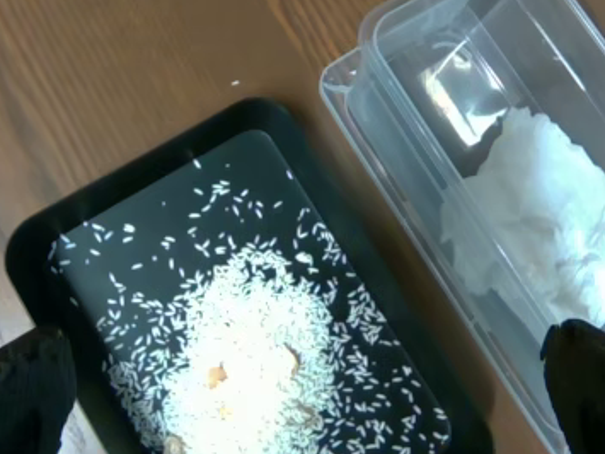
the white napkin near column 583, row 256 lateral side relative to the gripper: right
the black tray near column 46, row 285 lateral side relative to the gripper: left
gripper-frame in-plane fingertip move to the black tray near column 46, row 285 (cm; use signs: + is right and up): (-16, -15)
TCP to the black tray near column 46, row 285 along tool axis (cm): 20
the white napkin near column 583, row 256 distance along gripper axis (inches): 9
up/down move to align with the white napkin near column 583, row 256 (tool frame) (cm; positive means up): -15
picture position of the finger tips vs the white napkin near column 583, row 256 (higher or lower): lower
